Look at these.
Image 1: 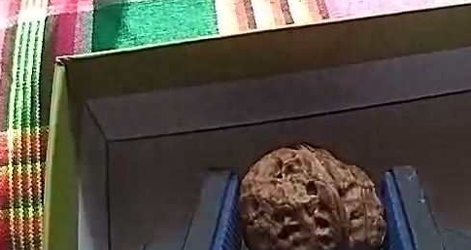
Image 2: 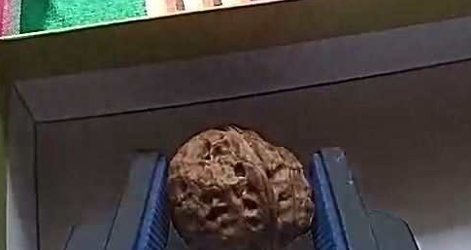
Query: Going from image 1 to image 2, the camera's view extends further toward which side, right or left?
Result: Right
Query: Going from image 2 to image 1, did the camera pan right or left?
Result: Left
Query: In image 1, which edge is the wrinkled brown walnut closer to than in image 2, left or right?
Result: Right
